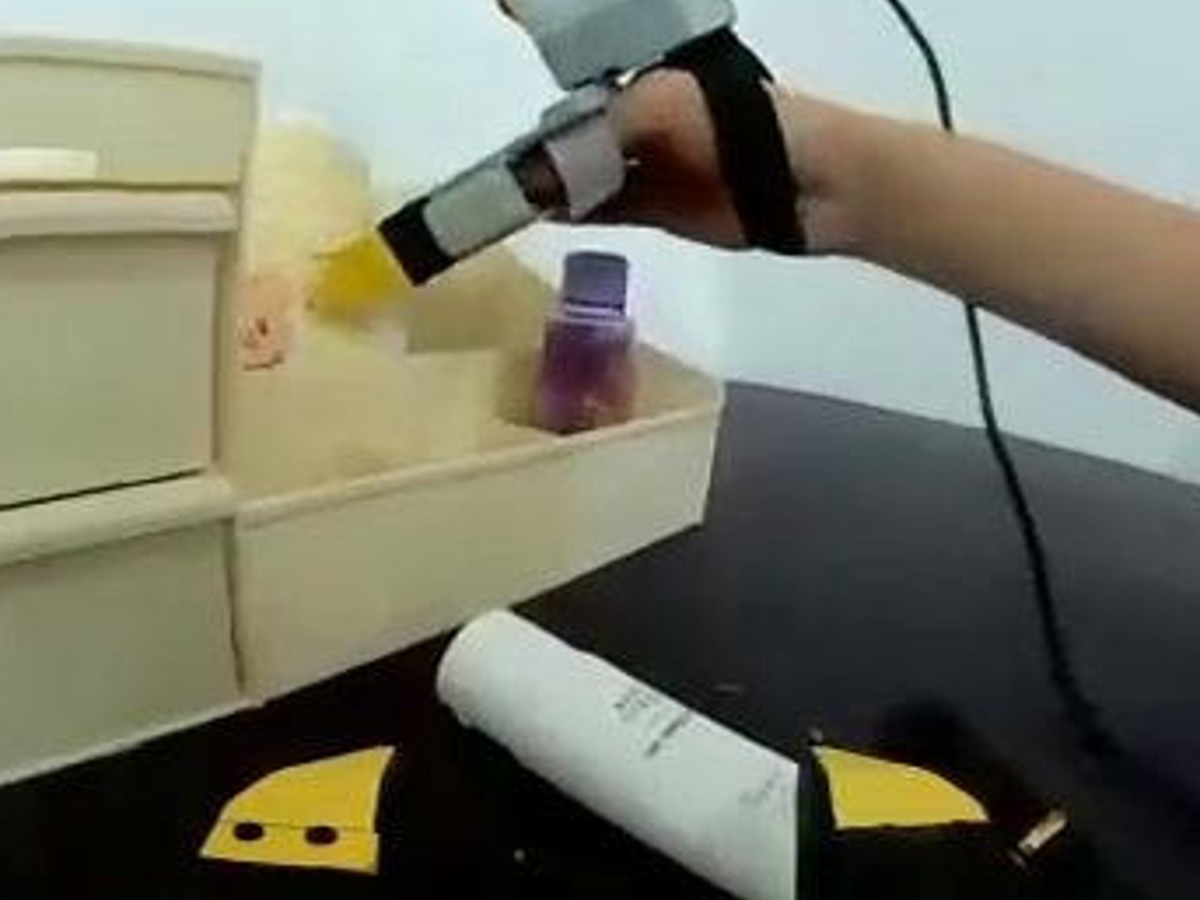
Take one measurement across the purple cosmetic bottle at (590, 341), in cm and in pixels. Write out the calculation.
Physical span ≈ 3.4 cm
Endpoints: (542, 339), (629, 344)
Apparent span = √((629 - 542)² + (344 - 339)²) = 87 px
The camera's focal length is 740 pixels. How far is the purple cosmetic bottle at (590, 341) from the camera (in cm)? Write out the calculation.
Depth = focal length · physical span / apparent span = 740 · 3.4 / 87 = 28.9 cm
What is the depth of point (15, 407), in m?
0.11
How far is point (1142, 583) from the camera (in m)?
0.27
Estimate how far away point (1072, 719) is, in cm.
17.1
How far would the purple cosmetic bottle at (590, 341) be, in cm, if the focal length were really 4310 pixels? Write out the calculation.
Depth = focal length · physical span / apparent span = 4310 · 3.4 / 87 = 168.4 cm
